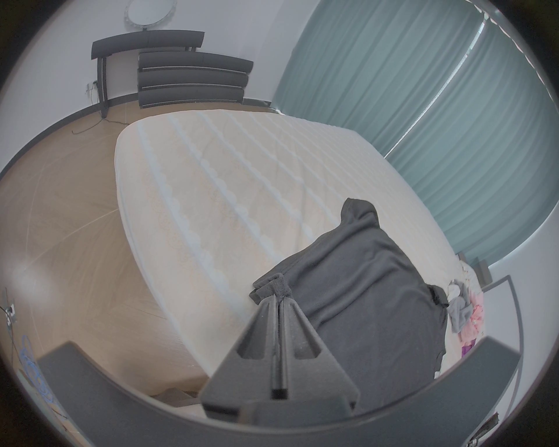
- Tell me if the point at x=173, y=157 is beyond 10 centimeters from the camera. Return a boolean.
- true
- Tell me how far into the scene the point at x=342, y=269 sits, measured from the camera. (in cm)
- Estimated at 21.9 centimeters.
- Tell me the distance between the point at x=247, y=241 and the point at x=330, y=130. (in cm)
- 79.6 centimeters or so.
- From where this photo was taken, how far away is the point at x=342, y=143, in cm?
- It's 64.2 centimeters away.
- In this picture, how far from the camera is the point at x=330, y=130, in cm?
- Depth: 70.5 centimeters.
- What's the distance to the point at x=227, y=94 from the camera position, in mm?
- Depth: 1342 millimeters.
